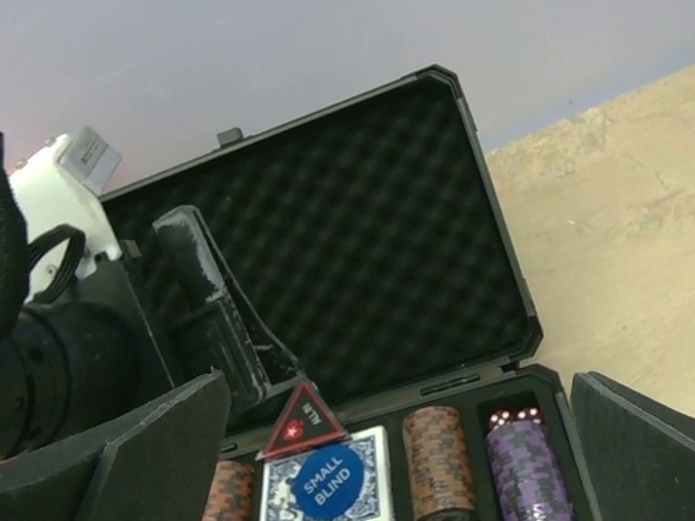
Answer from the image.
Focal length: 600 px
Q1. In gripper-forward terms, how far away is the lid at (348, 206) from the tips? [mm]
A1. About 260 mm.

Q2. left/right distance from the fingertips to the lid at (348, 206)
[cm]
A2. My estimate is 3.9 cm to the left.

